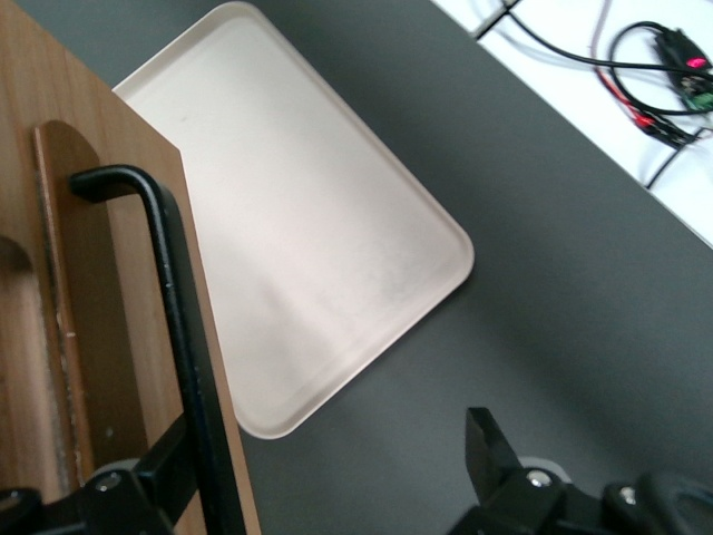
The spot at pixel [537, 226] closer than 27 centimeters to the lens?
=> no
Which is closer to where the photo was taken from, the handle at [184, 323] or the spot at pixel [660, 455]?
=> The handle at [184, 323] is nearer the lens.
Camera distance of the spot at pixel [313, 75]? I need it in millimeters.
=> Roughly 441 millimeters.
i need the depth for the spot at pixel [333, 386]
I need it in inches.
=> Depth: 15.6 inches.
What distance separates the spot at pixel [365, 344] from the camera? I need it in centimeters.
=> 39.9 centimeters or so.
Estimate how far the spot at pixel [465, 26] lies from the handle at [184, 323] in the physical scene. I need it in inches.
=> It comes to 17.7 inches.
